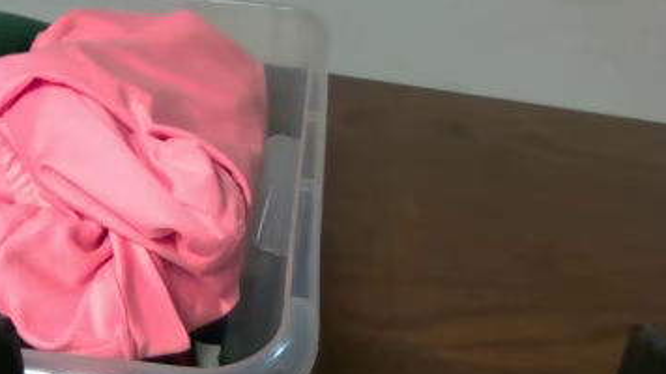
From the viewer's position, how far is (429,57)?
60.6cm

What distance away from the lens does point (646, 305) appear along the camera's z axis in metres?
0.384

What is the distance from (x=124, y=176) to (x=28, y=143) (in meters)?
0.038

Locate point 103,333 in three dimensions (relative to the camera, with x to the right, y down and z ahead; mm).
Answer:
(-63, 40, 169)

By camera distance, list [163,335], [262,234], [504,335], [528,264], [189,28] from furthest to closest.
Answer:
[528,264] > [504,335] > [189,28] > [262,234] > [163,335]

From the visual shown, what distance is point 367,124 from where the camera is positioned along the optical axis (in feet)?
1.773

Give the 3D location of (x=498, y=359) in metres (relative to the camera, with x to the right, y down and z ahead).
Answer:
(0.088, 0.092, 0.331)

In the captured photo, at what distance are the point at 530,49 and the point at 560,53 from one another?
2.9 cm

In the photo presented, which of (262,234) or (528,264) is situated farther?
(528,264)

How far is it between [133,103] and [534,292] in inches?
10.78

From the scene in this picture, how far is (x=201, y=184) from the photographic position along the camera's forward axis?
19.0 cm

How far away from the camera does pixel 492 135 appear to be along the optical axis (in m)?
0.554

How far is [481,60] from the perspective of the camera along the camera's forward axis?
0.605 meters

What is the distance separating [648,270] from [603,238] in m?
0.036

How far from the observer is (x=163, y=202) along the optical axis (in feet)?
0.598

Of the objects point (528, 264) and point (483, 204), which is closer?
point (528, 264)

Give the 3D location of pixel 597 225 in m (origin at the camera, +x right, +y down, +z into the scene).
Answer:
(0.194, 0.028, 0.452)

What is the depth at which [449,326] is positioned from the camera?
1.140 feet

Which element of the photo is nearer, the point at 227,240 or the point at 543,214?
the point at 227,240

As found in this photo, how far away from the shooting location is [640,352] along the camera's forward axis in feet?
0.310

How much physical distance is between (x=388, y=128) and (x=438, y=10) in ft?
0.449

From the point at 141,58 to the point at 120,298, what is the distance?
121mm

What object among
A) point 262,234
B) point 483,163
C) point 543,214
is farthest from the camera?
point 483,163
